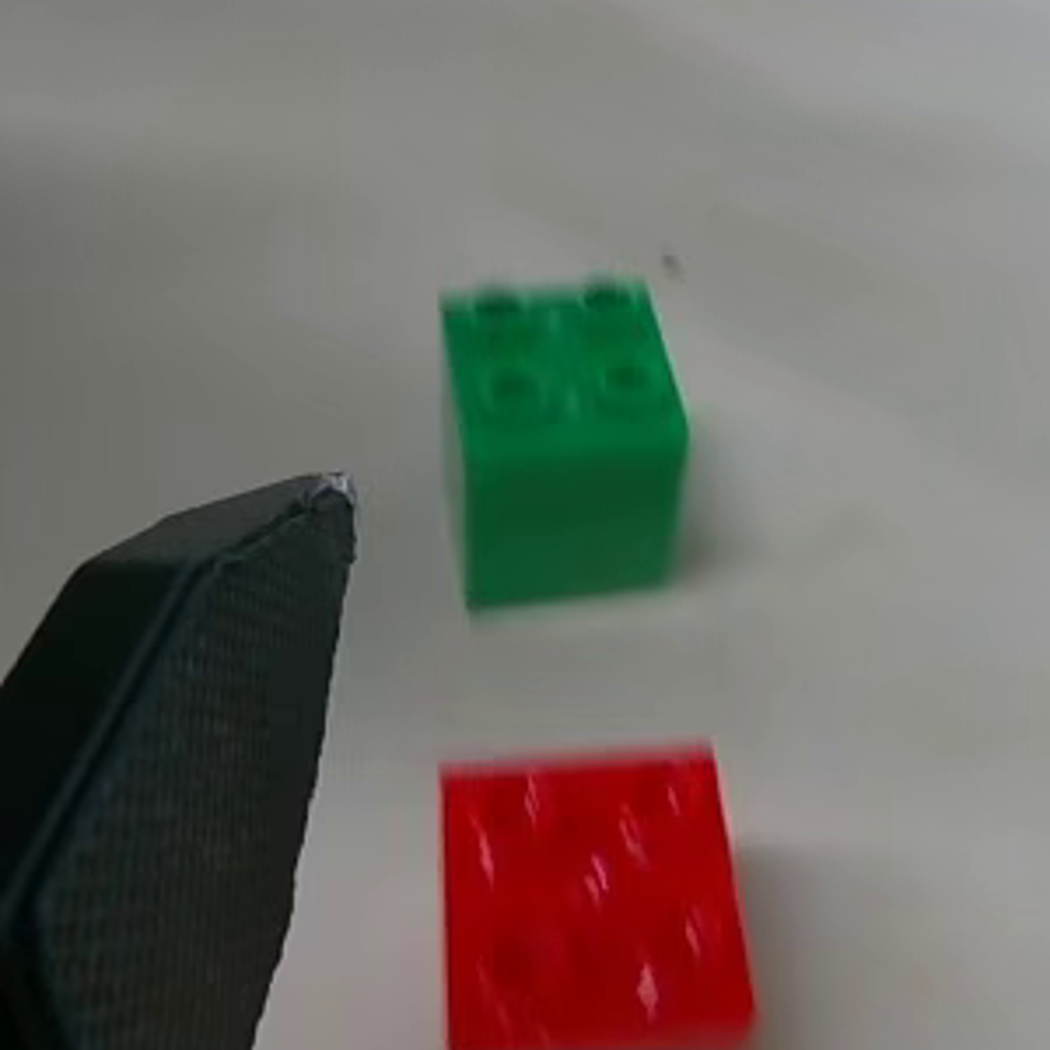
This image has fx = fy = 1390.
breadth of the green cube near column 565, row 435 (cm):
3.0
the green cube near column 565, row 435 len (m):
0.046
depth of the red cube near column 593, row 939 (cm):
14.0
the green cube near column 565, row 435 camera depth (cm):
18.7
